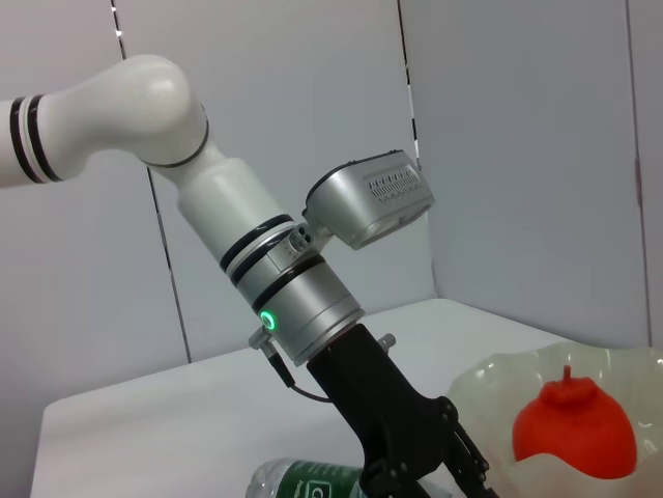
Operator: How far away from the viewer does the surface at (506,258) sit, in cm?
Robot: Around 85 centimetres.
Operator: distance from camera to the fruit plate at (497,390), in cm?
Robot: Around 56 centimetres.
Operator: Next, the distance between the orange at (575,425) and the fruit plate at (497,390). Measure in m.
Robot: Around 0.11 metres.
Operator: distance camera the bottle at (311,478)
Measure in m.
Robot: Around 0.42 metres.
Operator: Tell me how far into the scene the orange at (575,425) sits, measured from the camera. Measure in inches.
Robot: Around 18 inches.
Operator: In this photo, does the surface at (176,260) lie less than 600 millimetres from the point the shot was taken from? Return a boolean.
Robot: False
